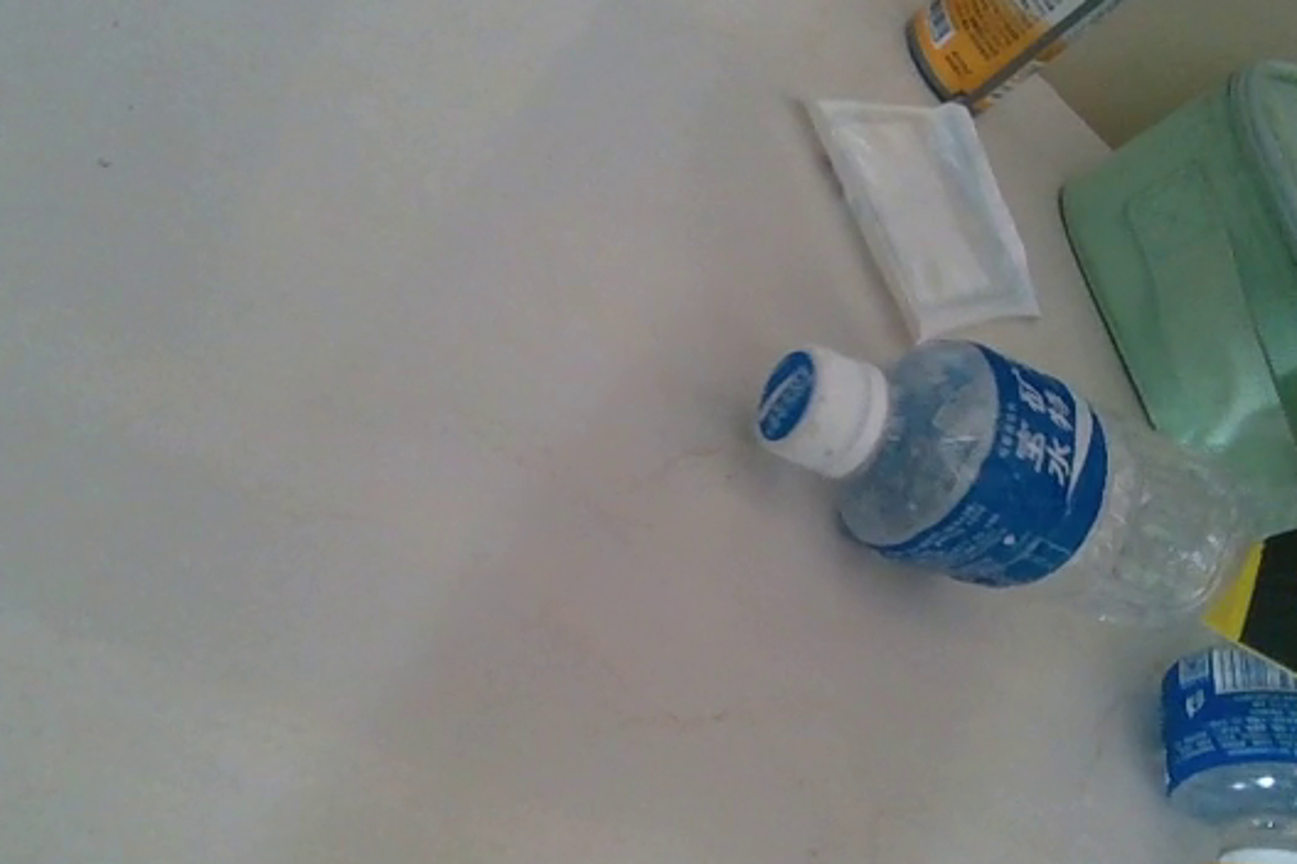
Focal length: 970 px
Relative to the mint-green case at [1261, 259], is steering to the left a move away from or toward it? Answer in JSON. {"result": "away from"}
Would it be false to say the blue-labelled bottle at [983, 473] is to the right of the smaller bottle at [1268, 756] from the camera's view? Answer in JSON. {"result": "yes"}
